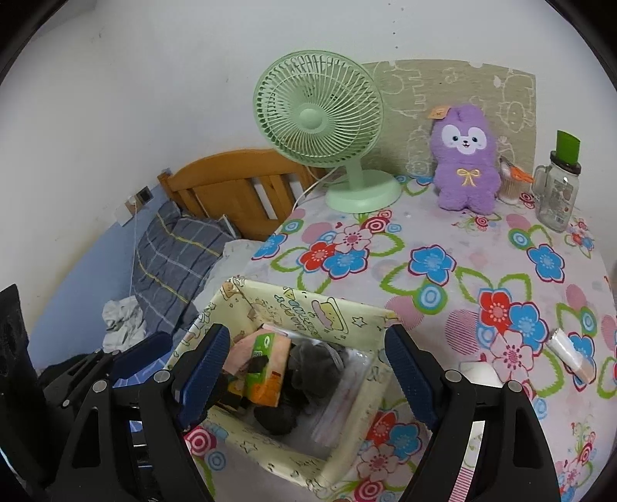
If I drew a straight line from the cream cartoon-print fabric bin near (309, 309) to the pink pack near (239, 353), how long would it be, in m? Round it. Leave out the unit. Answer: 0.10
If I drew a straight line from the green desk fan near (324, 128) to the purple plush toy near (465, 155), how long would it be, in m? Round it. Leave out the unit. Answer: 0.26
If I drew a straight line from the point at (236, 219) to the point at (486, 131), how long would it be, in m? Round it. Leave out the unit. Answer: 0.95
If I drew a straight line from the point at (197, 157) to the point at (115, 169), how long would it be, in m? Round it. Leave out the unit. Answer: 0.57
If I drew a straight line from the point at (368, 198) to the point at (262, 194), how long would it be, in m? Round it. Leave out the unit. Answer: 0.50
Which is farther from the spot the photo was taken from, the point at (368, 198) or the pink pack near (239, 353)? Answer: point at (368, 198)
